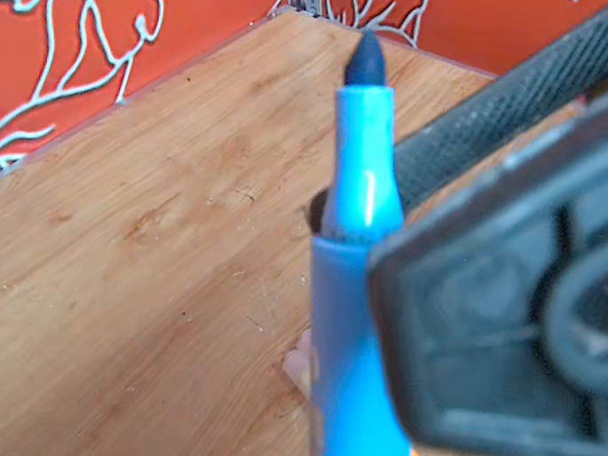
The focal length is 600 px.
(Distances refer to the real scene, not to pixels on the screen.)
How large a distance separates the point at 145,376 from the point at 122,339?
3.7 centimetres

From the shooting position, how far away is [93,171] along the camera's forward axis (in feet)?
1.819

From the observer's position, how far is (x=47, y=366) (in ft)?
1.339

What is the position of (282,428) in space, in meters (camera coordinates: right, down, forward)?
(-0.011, 0.112, 0.363)

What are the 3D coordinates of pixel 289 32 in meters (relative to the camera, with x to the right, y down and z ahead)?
(-0.013, -0.223, 0.727)

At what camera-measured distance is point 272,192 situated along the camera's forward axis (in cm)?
51.8

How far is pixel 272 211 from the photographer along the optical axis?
50.1cm

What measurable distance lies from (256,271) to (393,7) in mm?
452

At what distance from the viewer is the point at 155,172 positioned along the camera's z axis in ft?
1.792

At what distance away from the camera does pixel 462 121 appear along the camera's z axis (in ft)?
0.318

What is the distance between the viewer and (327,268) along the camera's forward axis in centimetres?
8.0

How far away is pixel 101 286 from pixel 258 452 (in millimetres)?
180

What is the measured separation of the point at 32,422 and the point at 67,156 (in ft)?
0.865

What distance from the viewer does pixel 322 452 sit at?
3.22 inches

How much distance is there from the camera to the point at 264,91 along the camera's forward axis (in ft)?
2.077

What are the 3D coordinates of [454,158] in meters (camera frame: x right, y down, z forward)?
(0.025, -0.011, 0.098)
